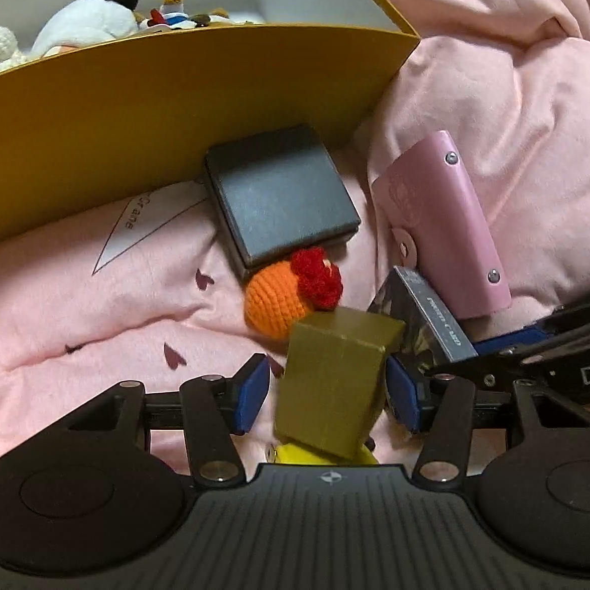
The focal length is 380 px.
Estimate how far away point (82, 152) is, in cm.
14.6
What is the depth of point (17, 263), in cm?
15.7
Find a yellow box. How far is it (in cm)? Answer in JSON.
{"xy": [153, 103], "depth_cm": 14.6}
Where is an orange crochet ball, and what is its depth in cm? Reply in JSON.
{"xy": [286, 297], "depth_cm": 18.8}
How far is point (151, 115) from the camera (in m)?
0.152
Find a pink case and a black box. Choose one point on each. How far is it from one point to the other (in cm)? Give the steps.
Pink case: pixel (444, 226), depth: about 19.2 cm
Black box: pixel (278, 196), depth: about 20.5 cm
Offset across the image: about 9.1 cm
Depth offset = 20.5 - 19.2 = 1.3 cm
Distance = sqrt(offset across the image^2 + depth offset^2) = sqrt(9.1^2 + 1.3^2) = 9.2 cm
